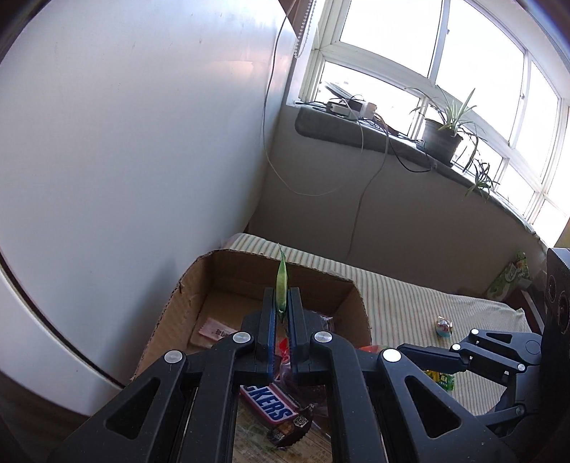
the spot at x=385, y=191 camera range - 23.0 in
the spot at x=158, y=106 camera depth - 4.4 in
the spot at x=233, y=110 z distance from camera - 9.7 in
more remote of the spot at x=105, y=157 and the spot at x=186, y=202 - the spot at x=186, y=202
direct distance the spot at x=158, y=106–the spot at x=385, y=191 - 23.7 in
